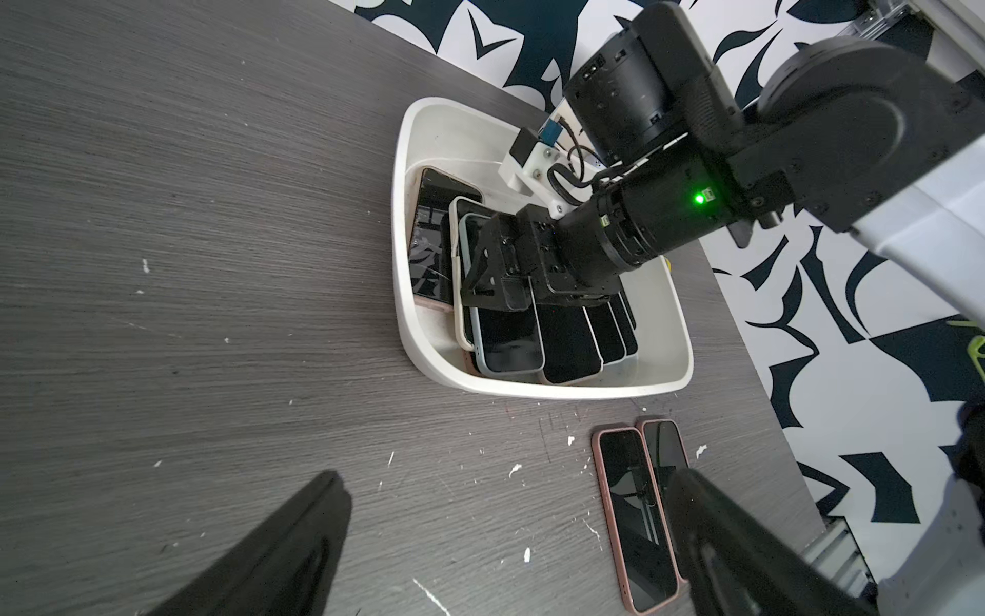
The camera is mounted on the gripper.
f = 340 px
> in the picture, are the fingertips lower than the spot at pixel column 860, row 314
Yes.
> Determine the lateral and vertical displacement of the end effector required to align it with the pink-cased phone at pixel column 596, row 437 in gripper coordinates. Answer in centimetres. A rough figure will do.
In the end effector's frame, pointing the fingers straight at the pink-cased phone at pixel column 596, row 437 calls for a shift of 10 centimetres to the right and 20 centimetres down.
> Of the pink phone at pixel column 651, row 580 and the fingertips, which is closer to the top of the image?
The fingertips are nearer the top of the image than the pink phone at pixel column 651, row 580.
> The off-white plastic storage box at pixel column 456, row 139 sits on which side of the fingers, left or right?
For the off-white plastic storage box at pixel column 456, row 139, it's left.
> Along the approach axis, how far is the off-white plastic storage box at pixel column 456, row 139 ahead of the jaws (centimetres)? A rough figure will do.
35 centimetres forward.
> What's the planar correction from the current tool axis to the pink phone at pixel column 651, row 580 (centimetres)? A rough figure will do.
Aligning the claw with the pink phone at pixel column 651, row 580 in the gripper's frame takes 14 centimetres to the right and 29 centimetres down.
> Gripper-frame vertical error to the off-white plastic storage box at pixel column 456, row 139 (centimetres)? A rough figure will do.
The up/down move of the end effector in its own frame that lines it up with the off-white plastic storage box at pixel column 456, row 139 is 6 centimetres up.
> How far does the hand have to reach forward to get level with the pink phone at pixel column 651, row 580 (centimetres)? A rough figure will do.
12 centimetres more.
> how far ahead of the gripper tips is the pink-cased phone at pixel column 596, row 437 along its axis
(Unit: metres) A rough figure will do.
Roughly 0.20 metres ahead of the tips.
